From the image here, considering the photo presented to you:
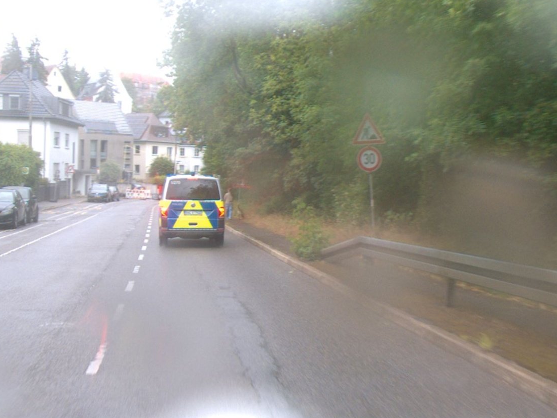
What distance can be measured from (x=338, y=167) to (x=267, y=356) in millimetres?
21184

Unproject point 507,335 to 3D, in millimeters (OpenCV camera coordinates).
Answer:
(2217, 1166, 7838)

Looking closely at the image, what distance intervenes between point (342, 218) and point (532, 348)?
17.2 metres

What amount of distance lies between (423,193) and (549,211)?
5.59 metres

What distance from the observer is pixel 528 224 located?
1471 cm

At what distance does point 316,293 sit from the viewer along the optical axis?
12.6 meters

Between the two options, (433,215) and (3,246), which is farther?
(3,246)

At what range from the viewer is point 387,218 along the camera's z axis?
2186 centimetres

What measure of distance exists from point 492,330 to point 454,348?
23.9 inches

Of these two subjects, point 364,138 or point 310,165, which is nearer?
point 364,138

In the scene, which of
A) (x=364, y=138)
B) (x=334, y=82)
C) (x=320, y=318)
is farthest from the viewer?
(x=334, y=82)

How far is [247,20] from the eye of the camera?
3368 centimetres

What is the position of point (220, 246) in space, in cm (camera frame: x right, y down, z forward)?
(-165, 101, 2316)

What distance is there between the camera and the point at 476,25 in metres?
13.2

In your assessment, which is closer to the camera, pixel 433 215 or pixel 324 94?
pixel 433 215

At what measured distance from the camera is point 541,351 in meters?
7.09

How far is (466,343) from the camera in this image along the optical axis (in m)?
7.67

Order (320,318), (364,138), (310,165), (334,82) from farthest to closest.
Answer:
(310,165) → (334,82) → (364,138) → (320,318)

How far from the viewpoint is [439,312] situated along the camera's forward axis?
948 centimetres

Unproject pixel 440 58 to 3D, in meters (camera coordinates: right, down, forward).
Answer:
(3.28, -2.91, 16.38)

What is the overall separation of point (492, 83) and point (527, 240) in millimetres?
2986

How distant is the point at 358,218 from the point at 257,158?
40.7ft

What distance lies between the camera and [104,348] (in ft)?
27.2
